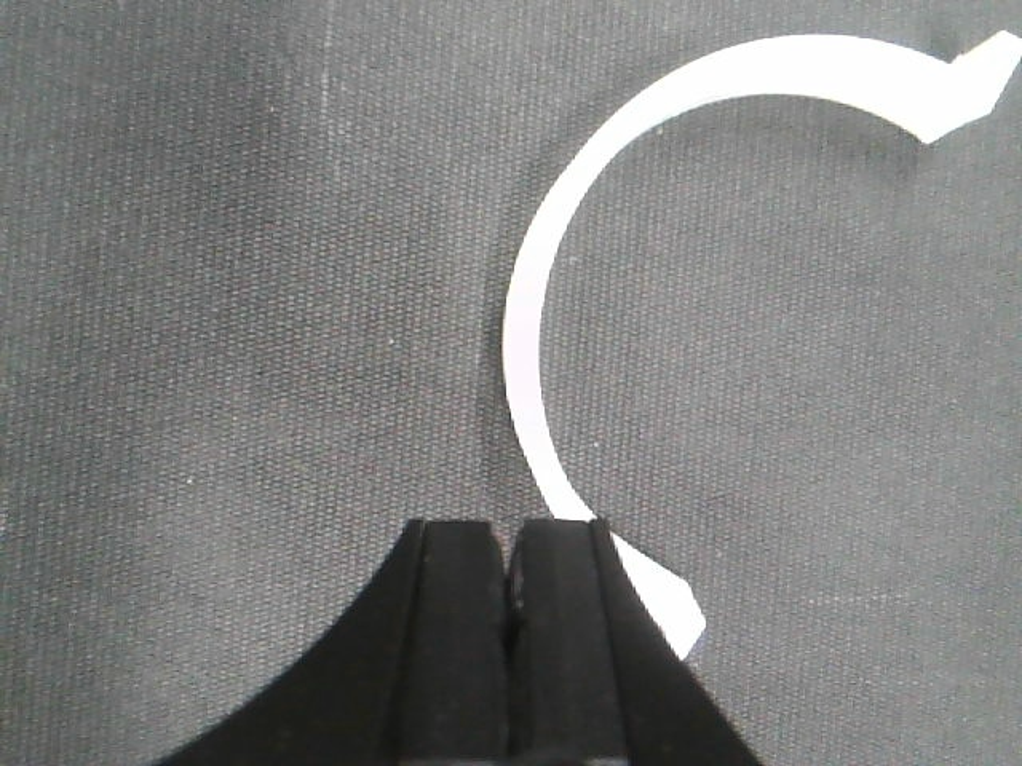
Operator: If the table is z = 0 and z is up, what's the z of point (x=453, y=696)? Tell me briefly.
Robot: Its height is 14.0 centimeters.
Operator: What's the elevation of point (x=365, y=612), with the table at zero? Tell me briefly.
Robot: Its height is 12.8 centimeters.
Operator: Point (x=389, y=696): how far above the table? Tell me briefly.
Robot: It's 14.1 centimeters up.
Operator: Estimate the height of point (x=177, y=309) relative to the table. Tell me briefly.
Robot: Its height is 0.0 centimeters.
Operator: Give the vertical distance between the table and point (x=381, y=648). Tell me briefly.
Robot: It's 13.4 centimeters up.
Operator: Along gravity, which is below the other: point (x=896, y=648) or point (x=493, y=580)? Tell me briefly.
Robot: Point (x=896, y=648) is lower.
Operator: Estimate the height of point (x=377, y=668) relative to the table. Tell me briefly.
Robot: Its height is 13.8 centimeters.
